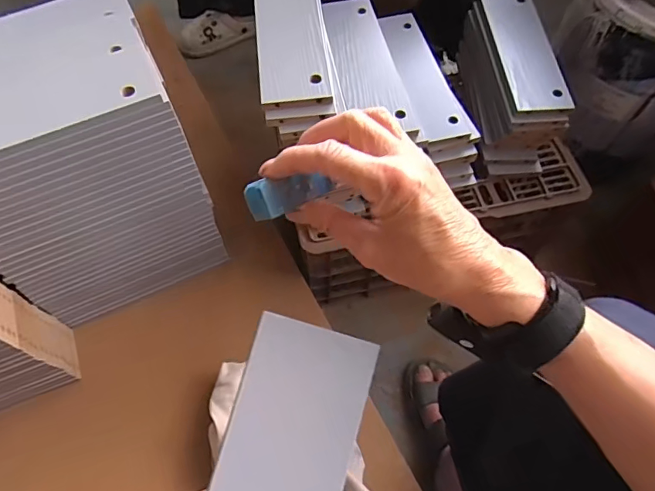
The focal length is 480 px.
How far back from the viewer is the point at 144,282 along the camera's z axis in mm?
727

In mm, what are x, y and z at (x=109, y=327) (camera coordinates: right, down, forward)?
(-347, 131, 743)

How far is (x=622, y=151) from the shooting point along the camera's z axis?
0.883 meters

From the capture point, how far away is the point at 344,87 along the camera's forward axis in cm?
62.9

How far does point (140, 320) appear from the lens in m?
0.757

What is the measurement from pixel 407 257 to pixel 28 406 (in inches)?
26.23

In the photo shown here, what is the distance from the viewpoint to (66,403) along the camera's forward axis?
70.0cm

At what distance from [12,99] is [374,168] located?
20.23 inches

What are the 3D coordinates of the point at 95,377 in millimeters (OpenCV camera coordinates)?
(-359, 205, 722)

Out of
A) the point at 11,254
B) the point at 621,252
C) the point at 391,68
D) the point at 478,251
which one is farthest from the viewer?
the point at 621,252

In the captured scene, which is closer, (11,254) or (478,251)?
(478,251)

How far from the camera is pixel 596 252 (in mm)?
1010

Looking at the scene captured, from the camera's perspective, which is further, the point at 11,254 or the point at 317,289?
the point at 317,289

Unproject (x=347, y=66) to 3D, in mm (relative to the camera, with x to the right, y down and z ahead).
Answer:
(26, -244, 649)

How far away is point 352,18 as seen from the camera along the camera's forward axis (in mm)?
696

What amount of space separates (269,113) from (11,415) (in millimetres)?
576

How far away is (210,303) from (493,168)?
1.629 feet

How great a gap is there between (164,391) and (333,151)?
0.602 m

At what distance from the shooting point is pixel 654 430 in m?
0.294

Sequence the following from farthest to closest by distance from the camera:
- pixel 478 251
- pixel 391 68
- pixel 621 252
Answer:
pixel 621 252 > pixel 391 68 > pixel 478 251

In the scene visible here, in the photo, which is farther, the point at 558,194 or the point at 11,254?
the point at 558,194

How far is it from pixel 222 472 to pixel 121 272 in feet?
1.566

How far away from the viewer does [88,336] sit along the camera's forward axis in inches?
28.71
